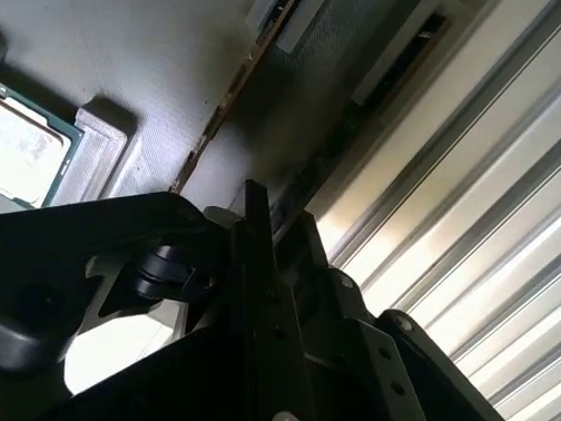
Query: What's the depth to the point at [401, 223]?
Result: 18.0cm
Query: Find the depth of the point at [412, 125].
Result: 16.3cm
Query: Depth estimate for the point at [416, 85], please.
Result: 15.6cm
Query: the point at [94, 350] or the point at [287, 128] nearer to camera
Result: The point at [287, 128]
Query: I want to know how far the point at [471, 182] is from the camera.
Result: 17.3cm
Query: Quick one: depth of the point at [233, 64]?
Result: 14.1cm
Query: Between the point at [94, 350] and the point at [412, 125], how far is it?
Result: 17.2cm
